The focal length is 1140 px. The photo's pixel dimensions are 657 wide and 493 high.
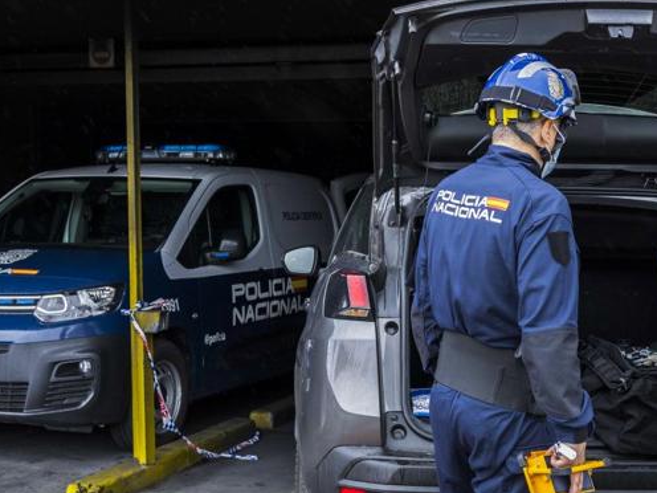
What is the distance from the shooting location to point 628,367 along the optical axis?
4.26 m

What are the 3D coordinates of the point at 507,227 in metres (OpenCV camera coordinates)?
(0.52, -0.06, 3.33)

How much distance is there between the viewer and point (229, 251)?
780 centimetres

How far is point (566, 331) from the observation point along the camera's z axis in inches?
129

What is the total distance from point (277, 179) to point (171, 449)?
2671 millimetres

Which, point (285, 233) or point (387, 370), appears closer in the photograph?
point (387, 370)

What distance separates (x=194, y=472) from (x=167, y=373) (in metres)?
0.77

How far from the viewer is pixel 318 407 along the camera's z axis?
165 inches

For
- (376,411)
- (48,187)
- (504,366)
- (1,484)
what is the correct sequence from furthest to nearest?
(48,187) > (1,484) > (376,411) > (504,366)

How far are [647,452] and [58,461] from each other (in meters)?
4.13

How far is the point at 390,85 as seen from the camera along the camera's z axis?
4626 mm

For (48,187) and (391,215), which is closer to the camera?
(391,215)

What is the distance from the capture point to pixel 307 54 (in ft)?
28.6

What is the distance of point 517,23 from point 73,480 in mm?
3936

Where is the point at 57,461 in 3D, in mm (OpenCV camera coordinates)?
(-1700, 1350, 7034)

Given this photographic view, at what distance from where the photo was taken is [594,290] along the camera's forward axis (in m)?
5.32

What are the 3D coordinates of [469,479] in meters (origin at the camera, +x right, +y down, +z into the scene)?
(0.44, 0.72, 3.54)

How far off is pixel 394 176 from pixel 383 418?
1.11 metres

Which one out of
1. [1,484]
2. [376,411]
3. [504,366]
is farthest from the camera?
[1,484]

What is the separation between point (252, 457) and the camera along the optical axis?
718 centimetres

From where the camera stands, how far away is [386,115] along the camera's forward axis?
4.79 metres

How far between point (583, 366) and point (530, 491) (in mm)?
1105

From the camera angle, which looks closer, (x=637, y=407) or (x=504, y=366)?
(x=504, y=366)
